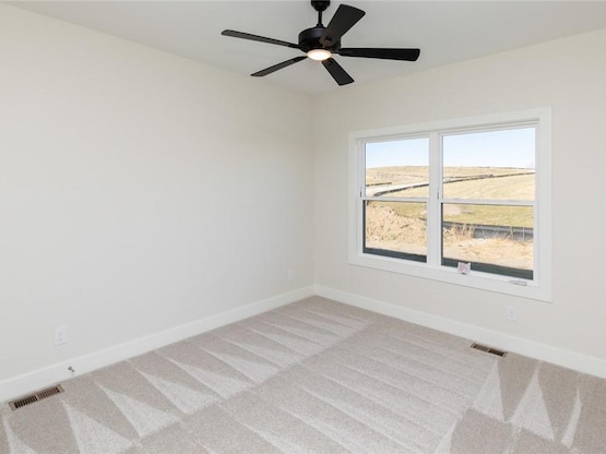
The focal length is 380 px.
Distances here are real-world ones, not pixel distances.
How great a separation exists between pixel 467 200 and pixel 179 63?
2.94m

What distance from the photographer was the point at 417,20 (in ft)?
8.52

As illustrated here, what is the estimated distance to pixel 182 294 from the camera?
139 inches

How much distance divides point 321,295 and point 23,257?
3.15 metres

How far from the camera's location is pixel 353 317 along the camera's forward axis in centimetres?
408

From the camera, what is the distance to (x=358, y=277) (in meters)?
4.42

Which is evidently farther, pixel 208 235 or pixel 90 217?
pixel 208 235

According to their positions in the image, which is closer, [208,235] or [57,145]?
[57,145]

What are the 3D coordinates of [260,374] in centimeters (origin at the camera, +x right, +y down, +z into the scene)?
(-32, 112, 286)

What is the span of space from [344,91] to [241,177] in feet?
5.23

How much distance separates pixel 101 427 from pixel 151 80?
2.62 m

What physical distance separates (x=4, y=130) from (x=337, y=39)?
7.34 feet

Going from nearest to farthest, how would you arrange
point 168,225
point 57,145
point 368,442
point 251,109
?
point 368,442 < point 57,145 < point 168,225 < point 251,109

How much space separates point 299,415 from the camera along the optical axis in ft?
7.75

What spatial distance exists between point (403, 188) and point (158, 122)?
8.31ft

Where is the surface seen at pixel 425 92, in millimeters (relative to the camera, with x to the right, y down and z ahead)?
(1202, -1324, 3687)

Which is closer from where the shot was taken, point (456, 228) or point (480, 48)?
point (480, 48)

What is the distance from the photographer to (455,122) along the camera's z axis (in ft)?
11.5

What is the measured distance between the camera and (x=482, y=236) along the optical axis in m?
3.54

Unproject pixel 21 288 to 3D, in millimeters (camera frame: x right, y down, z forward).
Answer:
(-1939, 425, 2614)

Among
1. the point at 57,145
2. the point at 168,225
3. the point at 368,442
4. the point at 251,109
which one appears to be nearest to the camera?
the point at 368,442

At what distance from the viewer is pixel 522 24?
2658 mm

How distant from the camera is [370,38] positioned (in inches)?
115
